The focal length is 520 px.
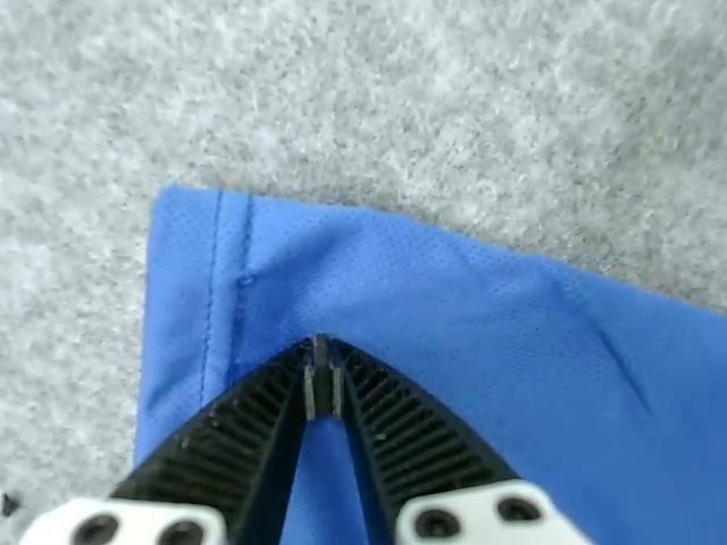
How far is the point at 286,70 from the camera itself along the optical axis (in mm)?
108

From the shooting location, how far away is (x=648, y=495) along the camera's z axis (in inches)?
4.94

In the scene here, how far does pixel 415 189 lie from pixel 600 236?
4.3 cm

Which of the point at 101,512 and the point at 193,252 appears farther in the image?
the point at 193,252

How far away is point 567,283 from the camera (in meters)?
0.114

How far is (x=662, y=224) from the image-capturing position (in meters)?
0.115

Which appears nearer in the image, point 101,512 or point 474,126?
point 101,512

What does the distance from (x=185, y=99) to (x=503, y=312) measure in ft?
0.272

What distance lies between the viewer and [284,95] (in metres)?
0.109

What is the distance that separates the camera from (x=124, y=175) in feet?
0.362

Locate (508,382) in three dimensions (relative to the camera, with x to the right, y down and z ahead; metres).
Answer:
(0.037, 0.027, 0.121)

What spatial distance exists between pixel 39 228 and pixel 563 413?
125mm

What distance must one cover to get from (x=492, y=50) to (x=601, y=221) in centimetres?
4.4

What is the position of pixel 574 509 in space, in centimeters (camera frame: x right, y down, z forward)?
(5.4, 5.9, 12.5)

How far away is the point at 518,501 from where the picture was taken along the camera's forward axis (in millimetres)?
75

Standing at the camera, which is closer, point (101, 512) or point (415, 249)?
point (101, 512)

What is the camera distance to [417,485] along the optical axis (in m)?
0.080

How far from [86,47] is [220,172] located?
0.036 meters

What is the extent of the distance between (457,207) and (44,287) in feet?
0.302

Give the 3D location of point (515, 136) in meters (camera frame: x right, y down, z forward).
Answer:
(0.035, -0.028, 0.111)

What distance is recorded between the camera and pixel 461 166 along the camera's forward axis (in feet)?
0.367
